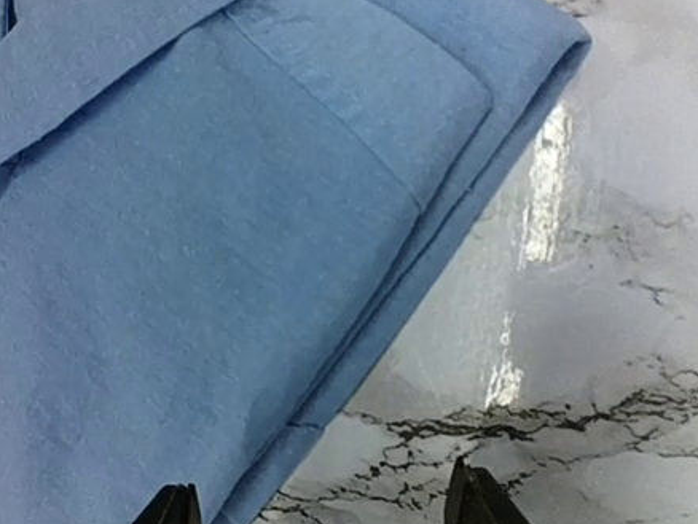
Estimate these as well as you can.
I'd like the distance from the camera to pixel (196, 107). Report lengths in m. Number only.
0.122

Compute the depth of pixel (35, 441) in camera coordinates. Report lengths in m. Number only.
0.134

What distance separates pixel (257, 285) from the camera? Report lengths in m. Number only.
0.117

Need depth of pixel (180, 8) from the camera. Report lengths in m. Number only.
0.121

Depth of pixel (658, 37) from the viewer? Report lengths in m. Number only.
0.112

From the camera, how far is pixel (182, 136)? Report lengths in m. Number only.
0.123

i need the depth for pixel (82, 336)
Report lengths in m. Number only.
0.130

